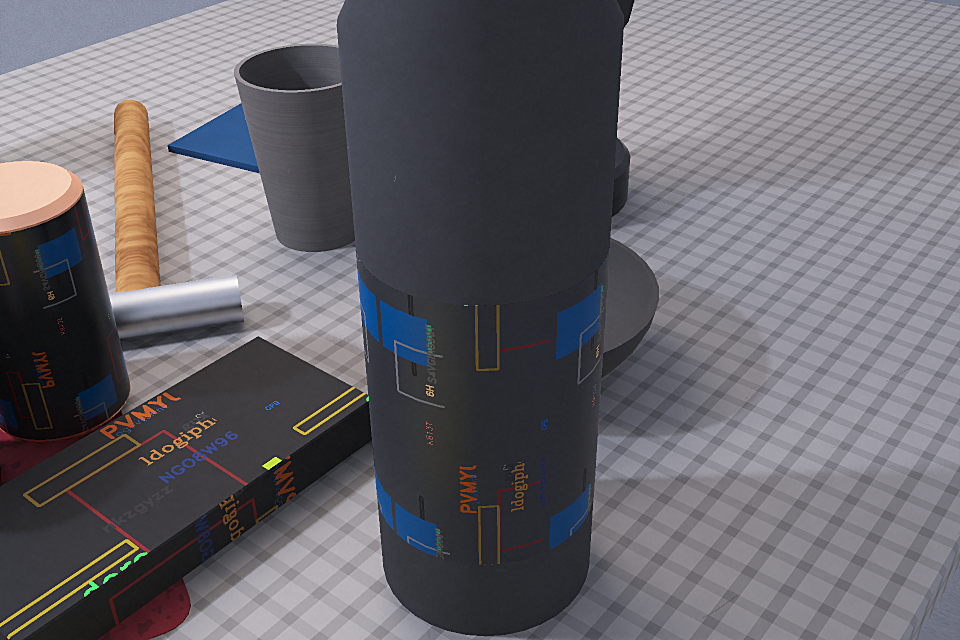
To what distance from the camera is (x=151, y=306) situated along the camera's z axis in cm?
58.4

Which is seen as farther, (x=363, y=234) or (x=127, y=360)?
(x=127, y=360)

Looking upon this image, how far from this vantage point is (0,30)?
3.771 m

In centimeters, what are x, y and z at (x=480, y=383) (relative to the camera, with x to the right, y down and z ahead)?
(0.0, 2.1, 35.6)

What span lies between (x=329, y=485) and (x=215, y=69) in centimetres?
55.4

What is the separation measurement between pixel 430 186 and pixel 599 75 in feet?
0.193

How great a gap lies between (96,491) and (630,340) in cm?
24.9

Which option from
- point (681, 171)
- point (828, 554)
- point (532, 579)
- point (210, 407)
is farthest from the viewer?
point (681, 171)

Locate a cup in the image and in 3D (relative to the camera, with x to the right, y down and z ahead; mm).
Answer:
(300, 142), at (-104, -103, 626)

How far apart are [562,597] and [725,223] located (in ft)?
1.132

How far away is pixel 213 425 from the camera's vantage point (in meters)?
0.497

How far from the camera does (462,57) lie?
0.972 ft

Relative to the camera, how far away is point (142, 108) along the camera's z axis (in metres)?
0.815

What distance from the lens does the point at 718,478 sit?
1.640 ft

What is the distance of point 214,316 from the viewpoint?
59.3cm

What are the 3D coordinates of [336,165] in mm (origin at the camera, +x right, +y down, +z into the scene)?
(-85, -92, 643)

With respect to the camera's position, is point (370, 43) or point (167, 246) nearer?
point (370, 43)

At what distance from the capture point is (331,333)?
0.602 metres
